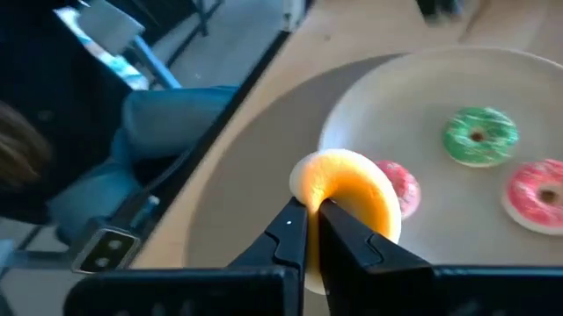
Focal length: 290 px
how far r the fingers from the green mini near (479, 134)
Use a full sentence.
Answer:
The green mini near (479, 134) sits 18.1 centimetres from the gripper's fingertips.
